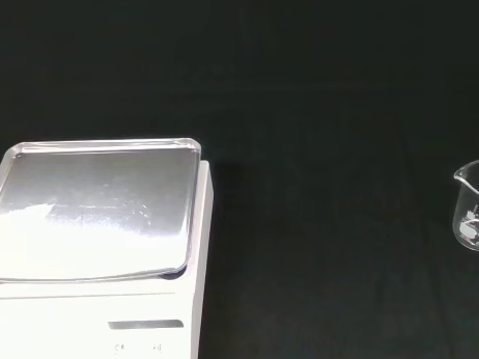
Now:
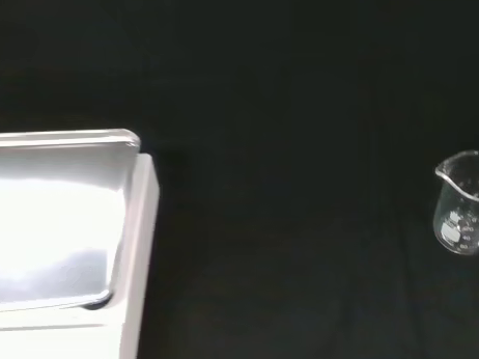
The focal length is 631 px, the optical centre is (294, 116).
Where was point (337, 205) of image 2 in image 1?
[367, 208]
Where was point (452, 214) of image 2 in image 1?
[469, 213]
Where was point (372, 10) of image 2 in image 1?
[395, 45]
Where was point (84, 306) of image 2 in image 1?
[162, 275]
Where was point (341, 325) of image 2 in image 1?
[373, 305]
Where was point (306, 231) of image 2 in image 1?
[341, 229]
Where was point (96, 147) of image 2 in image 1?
[164, 153]
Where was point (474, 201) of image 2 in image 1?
out of view
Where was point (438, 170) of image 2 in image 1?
[455, 175]
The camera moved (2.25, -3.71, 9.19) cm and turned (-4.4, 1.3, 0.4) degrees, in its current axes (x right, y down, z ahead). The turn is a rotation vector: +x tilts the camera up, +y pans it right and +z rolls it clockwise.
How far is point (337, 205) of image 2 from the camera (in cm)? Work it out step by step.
In image 1: (367, 208)
Lens distortion: small
With the camera's turn undone = (367, 208) rotated by (4.4, -1.3, -0.4) degrees = (352, 158)
Parallax in y = 158 - 205 = -47 px
Pixels from centre = 158 - 116 = 42 px
Depth = (focal length × move down - pixels from centre × move ahead) / parallax = (631 × (-3.71) - 42 × 9.19) / (-47) = (-2341.01 - 385.98) / (-47) = -2726.99 / (-47) = 58.0 cm
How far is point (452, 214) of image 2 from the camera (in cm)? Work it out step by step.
In image 1: (469, 213)
Lens distortion: small
With the camera's turn undone = (469, 213) rotated by (4.4, -1.3, -0.4) degrees = (453, 162)
Parallax in y = 162 - 214 = -52 px
Pixels from centre = 162 - 116 = 46 px
Depth = (focal length × move down - pixels from centre × move ahead) / parallax = (631 × (-3.71) - 46 × 9.19) / (-52) = (-2341.01 - 422.74) / (-52) = -2763.75 / (-52) = 53.1 cm
